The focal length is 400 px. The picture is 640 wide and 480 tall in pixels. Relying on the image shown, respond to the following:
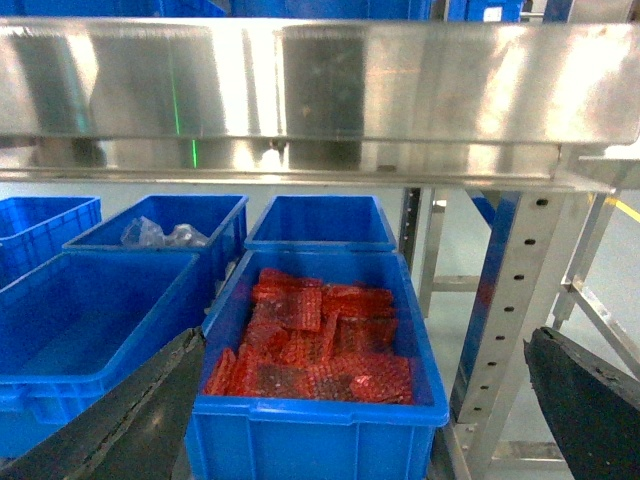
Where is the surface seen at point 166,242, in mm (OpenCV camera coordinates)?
(-466, -17, 1175)

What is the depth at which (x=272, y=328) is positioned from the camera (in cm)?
72.6

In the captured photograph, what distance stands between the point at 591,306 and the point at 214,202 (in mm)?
1190

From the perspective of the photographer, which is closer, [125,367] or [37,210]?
[125,367]

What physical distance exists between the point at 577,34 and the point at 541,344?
218mm

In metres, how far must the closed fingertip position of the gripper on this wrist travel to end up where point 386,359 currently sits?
0.574

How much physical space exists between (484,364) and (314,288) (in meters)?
0.403

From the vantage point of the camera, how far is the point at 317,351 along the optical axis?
696mm

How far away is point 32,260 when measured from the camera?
106.6 cm

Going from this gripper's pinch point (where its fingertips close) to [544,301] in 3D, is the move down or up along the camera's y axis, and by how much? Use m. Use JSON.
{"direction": "down", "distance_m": 0.045}

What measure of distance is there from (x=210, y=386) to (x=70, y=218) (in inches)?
36.87

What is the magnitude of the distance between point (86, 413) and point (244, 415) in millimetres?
436

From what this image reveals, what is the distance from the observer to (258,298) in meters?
0.843

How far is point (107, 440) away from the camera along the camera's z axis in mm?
64

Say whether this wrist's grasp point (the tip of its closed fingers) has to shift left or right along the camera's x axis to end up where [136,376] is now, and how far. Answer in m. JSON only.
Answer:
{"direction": "left", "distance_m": 0.046}

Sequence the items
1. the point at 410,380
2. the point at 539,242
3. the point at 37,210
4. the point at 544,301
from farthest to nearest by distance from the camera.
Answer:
the point at 37,210
the point at 410,380
the point at 544,301
the point at 539,242

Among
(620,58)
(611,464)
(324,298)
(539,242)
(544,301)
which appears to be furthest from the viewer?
(324,298)

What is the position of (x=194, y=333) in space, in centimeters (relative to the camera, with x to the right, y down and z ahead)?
(-3.1, 2.0, 9.4)

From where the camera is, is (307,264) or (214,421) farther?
(307,264)

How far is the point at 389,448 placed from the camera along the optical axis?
1.588 feet

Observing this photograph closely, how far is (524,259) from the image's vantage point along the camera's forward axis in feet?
1.497

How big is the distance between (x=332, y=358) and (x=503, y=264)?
0.322 meters

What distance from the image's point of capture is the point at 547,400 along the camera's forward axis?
3.65 inches

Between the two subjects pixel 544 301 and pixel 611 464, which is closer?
pixel 611 464

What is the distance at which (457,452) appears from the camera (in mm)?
575

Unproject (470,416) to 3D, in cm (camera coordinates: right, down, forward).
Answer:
(22.0, 25.6, 60.9)

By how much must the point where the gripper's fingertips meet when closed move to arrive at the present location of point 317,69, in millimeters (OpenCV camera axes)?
(-14, -129, 137)
